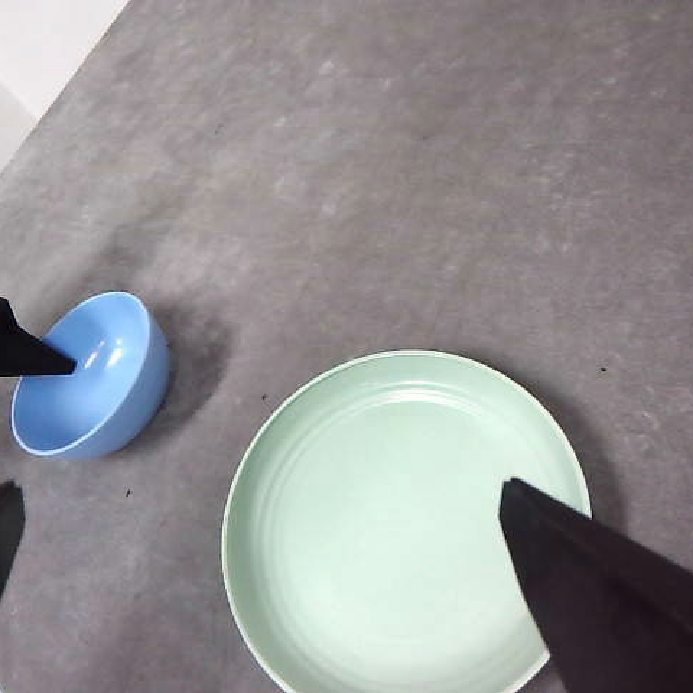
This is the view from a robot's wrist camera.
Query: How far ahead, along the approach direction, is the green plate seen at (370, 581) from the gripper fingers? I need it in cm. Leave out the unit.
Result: 17.8
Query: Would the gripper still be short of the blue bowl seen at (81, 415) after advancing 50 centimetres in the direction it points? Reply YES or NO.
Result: NO
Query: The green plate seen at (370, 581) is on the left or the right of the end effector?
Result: right
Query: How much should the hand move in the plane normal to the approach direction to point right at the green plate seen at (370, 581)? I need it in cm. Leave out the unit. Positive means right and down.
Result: 5.8, 17.5
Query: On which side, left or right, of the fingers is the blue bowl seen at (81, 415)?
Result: left
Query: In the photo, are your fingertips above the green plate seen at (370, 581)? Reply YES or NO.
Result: YES
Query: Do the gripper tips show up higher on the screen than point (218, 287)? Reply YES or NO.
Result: NO
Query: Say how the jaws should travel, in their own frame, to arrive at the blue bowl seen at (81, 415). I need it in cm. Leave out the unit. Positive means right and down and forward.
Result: -14.2, 16.6, 35.5
